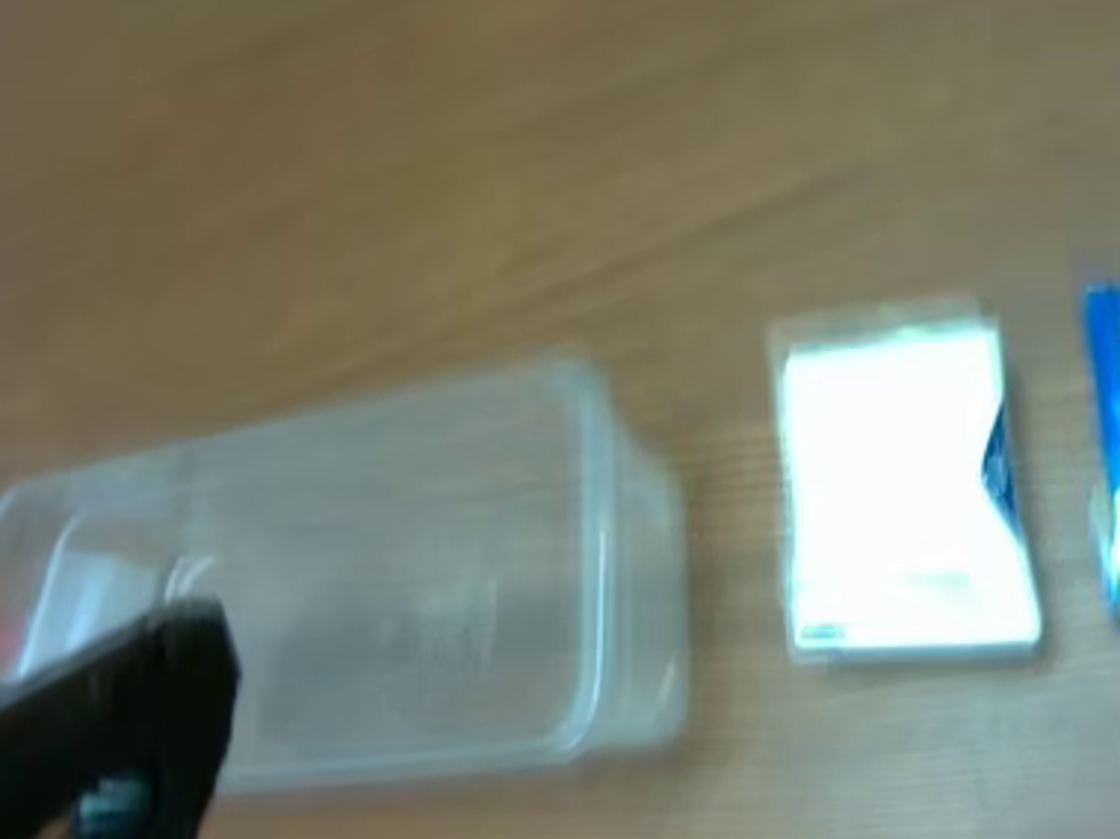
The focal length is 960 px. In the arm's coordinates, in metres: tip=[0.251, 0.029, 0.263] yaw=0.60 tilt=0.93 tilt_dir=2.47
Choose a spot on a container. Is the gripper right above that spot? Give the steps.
Container: pixel (427, 533)
Where the gripper would land: (977, 727)
Offset right in the picture ≈ -0.242 m
Offset up in the picture ≈ 0.086 m
Picture right, in the arm's axes = (cos(yaw), sin(yaw)) = (cos(0.60), sin(0.60)) = (0.825, 0.565)
Picture up, in the arm's axes = (-sin(yaw), cos(yaw)) = (-0.565, 0.825)
Move = offset right × picture right + offset up × picture up = -0.242 × (0.825, 0.565) + 0.086 × (-0.565, 0.825) = (-0.248, -0.066) m
Goal = tip + move = (0.251, 0.029) + (-0.248, -0.066) = (0.003, -0.037) m
Distance to move = √((-0.248)² + (-0.066)²) = 0.257 m
Lined up (within 0.02 m)? 0.257 ≥ 0.02, so no
